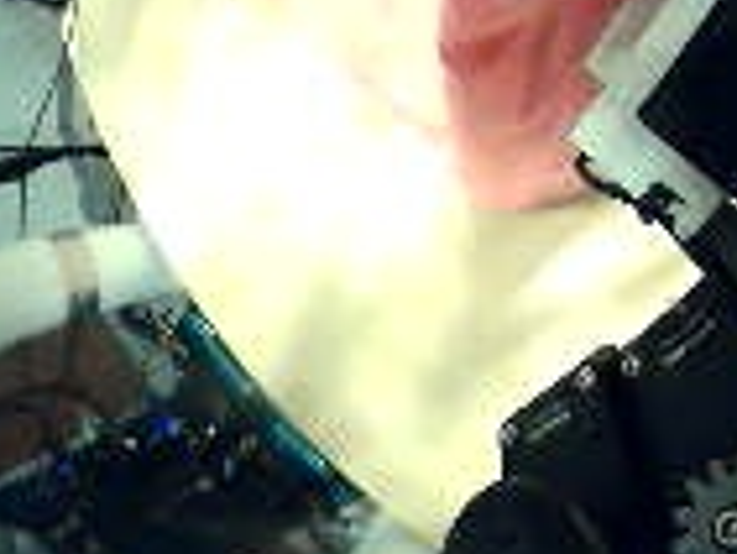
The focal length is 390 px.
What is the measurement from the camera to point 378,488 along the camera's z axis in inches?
15.74

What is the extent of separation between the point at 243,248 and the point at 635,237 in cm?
33.5

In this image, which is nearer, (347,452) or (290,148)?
(290,148)

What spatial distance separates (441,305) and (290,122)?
195 mm

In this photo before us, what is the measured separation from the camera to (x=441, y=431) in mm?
342

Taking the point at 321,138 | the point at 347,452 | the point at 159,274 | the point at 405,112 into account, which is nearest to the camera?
the point at 405,112

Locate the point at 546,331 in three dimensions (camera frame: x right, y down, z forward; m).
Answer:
(0.126, 0.045, 0.274)

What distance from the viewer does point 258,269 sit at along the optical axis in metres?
0.380

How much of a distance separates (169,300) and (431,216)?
0.391m

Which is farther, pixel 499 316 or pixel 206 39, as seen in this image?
pixel 206 39

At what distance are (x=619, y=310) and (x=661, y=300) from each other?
0.031 meters

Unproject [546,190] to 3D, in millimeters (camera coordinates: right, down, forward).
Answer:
(113, -52, 231)

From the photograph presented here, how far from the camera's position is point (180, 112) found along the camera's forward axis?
38.1 cm

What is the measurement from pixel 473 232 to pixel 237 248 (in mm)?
229

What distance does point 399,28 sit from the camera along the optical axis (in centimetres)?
23.5

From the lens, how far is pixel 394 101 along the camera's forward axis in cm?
26.2

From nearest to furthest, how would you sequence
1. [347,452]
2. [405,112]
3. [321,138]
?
[405,112] → [321,138] → [347,452]

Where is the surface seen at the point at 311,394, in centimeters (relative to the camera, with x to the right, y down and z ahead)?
(-5.7, 11.5, 39.7)

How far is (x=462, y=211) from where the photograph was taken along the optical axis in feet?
0.900

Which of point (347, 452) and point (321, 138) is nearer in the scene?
point (321, 138)

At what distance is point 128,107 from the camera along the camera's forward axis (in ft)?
1.391

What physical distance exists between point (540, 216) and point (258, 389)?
15.53 inches

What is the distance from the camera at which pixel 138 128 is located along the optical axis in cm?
42.1
